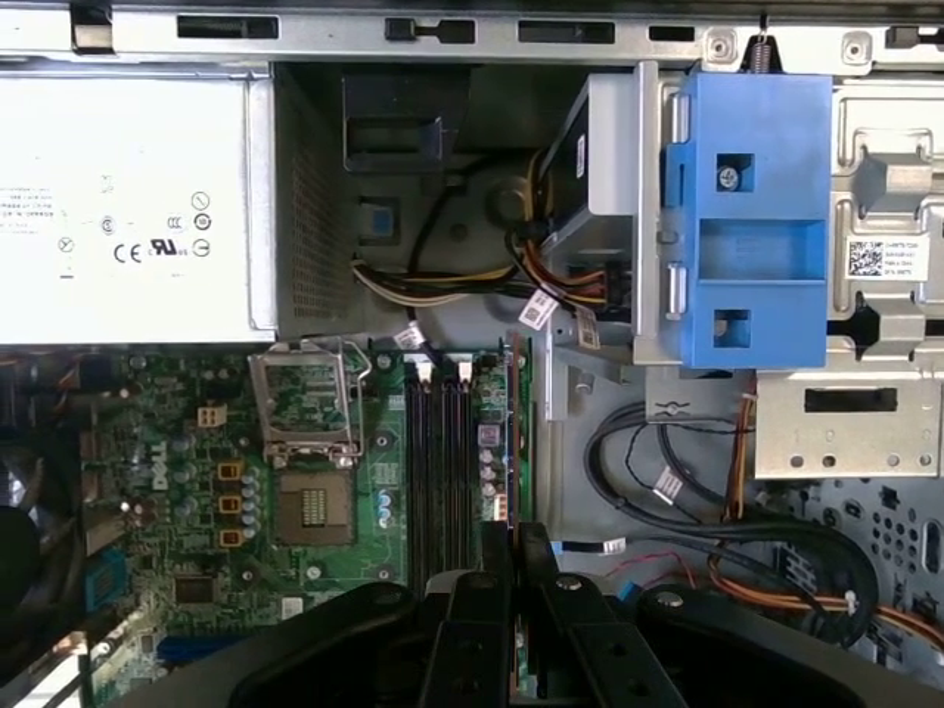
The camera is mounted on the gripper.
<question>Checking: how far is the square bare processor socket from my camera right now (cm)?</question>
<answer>about 31.8 cm</answer>
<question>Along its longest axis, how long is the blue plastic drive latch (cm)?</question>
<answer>about 8.1 cm</answer>
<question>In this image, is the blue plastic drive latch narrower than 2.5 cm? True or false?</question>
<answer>false</answer>
